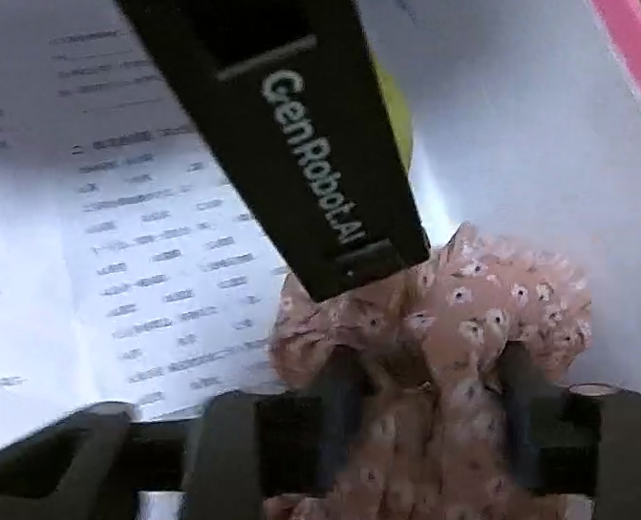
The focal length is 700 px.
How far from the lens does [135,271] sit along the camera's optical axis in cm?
20.6

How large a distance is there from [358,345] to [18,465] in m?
0.076

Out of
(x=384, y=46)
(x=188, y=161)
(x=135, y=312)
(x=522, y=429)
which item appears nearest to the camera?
(x=522, y=429)

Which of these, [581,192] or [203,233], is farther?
[203,233]

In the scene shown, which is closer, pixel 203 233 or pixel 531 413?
pixel 531 413

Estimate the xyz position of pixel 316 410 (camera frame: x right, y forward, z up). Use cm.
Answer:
(-0.1, 10.4, -2.2)

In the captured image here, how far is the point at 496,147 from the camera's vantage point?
0.209 metres

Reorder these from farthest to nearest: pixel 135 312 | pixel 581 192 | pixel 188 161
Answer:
1. pixel 188 161
2. pixel 135 312
3. pixel 581 192

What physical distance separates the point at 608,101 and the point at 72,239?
15.4cm

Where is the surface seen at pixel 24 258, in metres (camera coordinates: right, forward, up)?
(-0.087, 0.197, -0.001)

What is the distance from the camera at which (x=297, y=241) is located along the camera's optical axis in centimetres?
8.5

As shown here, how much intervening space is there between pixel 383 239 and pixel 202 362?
12.5cm

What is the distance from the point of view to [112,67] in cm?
22.5

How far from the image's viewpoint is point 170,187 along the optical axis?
0.715 feet

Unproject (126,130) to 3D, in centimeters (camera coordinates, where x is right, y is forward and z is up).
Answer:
(-6.3, 22.0, 4.0)

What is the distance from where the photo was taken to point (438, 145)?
23.6 centimetres

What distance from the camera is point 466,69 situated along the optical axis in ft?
0.703

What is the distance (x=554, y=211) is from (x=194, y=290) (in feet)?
0.350

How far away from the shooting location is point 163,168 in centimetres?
21.9

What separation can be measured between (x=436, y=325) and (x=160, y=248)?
107 mm

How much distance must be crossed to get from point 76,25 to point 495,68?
5.53 inches

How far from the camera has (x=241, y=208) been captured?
0.730 ft

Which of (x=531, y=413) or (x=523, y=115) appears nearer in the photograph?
(x=531, y=413)
